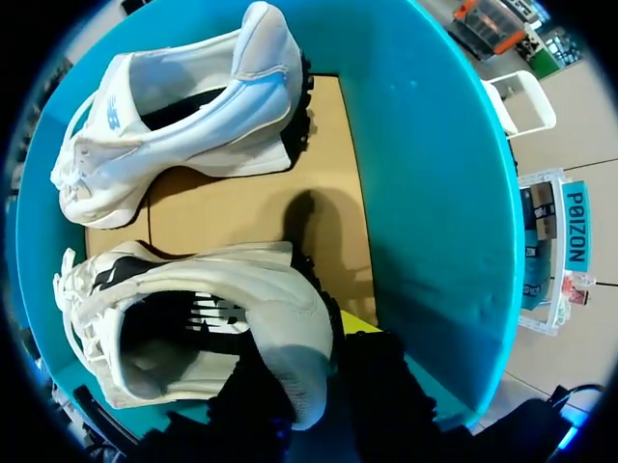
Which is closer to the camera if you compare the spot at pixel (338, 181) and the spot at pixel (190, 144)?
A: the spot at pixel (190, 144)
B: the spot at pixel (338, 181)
A
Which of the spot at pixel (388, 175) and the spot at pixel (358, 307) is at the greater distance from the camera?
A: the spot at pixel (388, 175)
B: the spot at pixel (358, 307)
B
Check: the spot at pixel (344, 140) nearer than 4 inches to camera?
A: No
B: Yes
A
